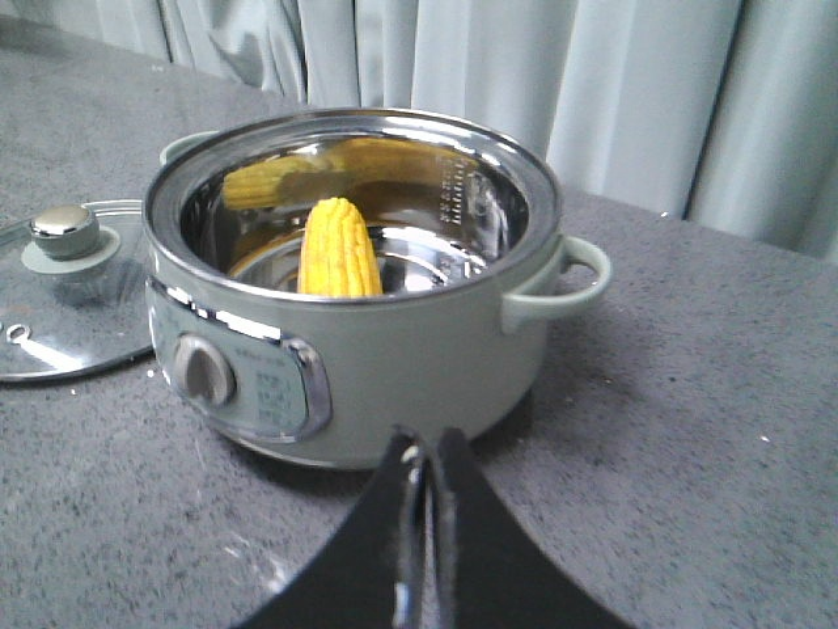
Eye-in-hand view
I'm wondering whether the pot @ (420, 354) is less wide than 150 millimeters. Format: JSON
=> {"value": false}
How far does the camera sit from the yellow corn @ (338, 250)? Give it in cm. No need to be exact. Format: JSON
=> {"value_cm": 39}
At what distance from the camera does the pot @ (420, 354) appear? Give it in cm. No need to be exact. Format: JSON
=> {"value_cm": 30}
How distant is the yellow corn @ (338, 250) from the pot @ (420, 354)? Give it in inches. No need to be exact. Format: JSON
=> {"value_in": 5}
